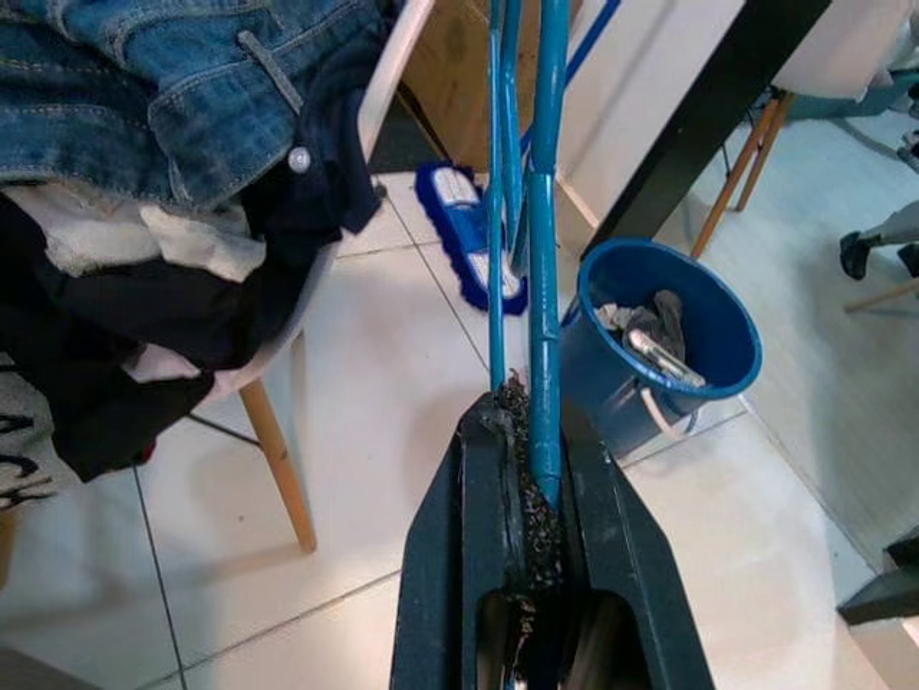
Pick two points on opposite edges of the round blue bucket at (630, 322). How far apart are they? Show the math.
True size: about 26.5 cm
Edges: (582, 266), (700, 406)
Size in pixels = sqrt((700 - 582)^2 + (406 - 266)^2) = 183 px
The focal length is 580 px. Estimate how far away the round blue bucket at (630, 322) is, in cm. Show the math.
Distance from the camera = focal length * true size / size in pixels = 580 * 26.5 / 183 = 84.0 cm
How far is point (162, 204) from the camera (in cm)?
30.2
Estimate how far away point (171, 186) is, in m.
0.292
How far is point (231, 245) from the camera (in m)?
0.324
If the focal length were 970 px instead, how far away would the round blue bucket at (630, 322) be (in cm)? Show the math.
Distance from the camera = focal length * true size / size in pixels = 970 * 26.5 / 183 = 140.5 cm
